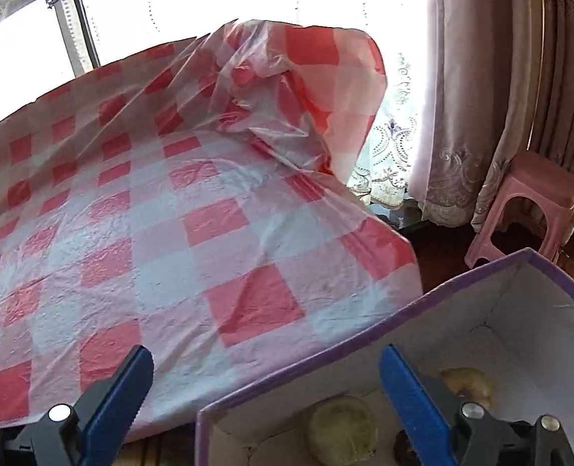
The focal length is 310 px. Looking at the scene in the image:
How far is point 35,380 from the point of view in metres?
0.163

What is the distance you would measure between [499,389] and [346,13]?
877 mm

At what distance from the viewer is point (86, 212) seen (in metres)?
0.343

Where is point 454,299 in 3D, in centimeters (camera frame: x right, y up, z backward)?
(13.0, -4.7, -21.0)

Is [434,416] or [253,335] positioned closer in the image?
[434,416]

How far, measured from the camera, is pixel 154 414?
0.488ft

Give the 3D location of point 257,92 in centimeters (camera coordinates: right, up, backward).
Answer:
(-3.4, 17.8, -36.0)

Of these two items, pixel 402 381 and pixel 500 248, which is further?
pixel 500 248

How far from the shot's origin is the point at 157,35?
1.806 feet

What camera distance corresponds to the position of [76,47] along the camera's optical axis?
503 mm

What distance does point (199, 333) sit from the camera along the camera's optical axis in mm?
192

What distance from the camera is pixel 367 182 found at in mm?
1082

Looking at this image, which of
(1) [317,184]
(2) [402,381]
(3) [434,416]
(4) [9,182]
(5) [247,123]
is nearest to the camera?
(3) [434,416]

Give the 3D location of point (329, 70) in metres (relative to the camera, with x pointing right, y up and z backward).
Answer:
(0.048, 0.179, -0.304)

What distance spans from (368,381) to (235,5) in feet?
2.534

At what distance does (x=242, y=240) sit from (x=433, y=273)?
3.480ft

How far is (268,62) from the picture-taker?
299mm

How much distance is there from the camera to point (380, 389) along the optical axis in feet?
0.827

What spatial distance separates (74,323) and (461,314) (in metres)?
0.337

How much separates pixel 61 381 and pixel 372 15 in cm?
100.0

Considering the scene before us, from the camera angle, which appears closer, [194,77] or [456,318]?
[456,318]

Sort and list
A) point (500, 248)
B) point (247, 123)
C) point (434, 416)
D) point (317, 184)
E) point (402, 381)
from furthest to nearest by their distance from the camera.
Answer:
point (500, 248) → point (247, 123) → point (317, 184) → point (402, 381) → point (434, 416)

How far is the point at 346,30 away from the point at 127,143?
0.422m
